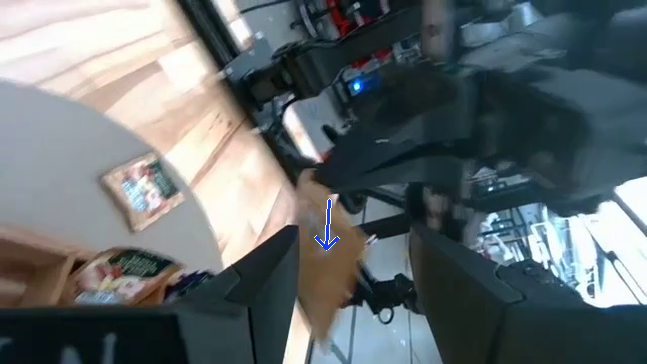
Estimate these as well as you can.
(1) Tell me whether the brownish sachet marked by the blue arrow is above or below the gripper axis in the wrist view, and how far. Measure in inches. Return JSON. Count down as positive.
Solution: {"down_in": 0.9}
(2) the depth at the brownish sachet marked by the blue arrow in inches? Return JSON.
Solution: {"result_in": 5.9}
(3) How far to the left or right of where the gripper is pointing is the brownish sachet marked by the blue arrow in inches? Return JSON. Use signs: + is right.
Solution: {"right_in": -0.4}
